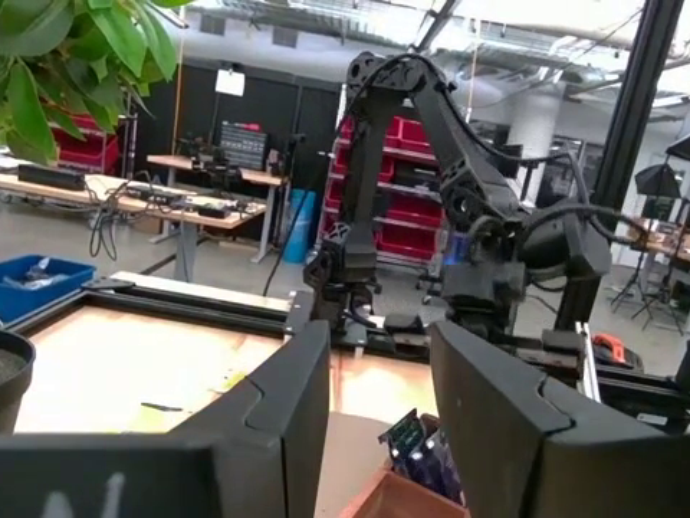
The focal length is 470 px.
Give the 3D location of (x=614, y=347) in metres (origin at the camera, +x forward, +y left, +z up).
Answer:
(1.693, -0.983, -0.323)

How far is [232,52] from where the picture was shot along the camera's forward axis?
15.131ft

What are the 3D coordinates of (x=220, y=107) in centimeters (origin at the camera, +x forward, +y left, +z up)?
(412.1, 110.5, 134.6)

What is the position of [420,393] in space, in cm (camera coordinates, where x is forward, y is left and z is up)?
(61.3, -9.9, -17.8)

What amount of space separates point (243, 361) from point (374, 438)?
0.679 ft

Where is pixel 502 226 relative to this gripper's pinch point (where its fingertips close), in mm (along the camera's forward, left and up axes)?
(351, -146, 52)

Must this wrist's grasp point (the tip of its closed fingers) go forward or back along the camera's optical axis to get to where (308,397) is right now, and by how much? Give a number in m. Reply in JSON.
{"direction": "back", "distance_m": 0.036}

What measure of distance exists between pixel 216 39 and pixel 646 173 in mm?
4378

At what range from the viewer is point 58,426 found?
1.369ft

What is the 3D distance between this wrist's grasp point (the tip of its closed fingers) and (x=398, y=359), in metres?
0.617

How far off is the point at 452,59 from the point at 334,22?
1.257 metres

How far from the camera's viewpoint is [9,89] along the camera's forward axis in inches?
9.47

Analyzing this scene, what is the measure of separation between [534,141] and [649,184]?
1.144 metres

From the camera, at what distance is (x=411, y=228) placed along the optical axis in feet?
13.217

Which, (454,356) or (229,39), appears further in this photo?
(229,39)

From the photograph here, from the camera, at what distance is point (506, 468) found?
6.9 cm

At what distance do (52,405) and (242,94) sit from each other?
404.1cm

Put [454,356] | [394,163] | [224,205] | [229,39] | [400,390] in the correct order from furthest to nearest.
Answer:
[229,39] > [394,163] > [224,205] > [400,390] > [454,356]

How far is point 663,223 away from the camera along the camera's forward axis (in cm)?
445.6

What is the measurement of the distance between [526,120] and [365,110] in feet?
15.603

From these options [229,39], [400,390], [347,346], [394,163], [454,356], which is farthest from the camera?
[229,39]

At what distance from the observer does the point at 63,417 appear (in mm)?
430

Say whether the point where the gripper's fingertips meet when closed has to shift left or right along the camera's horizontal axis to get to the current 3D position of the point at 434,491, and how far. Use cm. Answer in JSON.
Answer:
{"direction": "right", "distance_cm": 6.0}

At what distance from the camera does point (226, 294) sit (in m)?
0.827

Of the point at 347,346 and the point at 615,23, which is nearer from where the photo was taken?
the point at 347,346

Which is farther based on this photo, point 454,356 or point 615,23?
point 615,23

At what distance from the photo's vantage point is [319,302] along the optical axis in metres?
0.698
